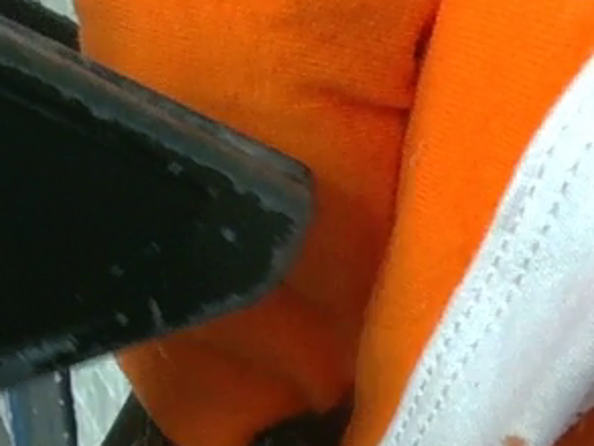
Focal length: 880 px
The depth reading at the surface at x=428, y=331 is 9.1cm.
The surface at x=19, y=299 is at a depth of 7.9cm.
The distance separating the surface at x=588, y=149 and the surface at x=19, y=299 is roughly 5.2cm.
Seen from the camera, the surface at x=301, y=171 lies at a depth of 9.1cm.
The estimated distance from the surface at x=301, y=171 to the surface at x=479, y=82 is 2.0cm.
